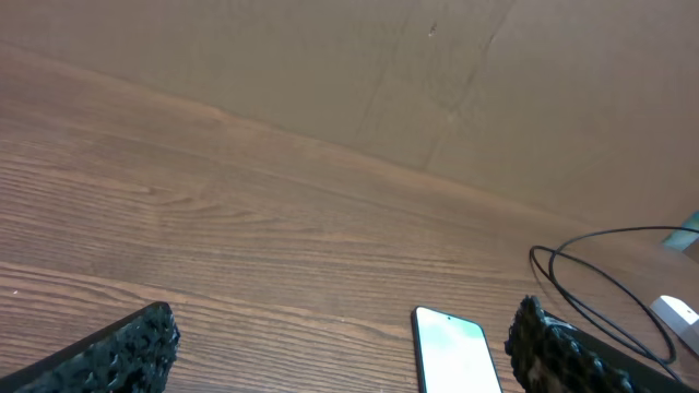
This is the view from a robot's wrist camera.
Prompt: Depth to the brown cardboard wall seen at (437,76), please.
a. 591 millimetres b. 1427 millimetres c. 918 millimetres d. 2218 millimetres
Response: a

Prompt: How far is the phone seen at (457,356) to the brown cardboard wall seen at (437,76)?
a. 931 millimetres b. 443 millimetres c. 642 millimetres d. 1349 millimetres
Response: b

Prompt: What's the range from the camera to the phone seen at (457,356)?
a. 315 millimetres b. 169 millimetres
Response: a

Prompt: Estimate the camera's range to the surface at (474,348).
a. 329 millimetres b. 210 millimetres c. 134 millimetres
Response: a

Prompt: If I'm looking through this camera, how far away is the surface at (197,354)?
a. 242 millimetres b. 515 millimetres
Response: a

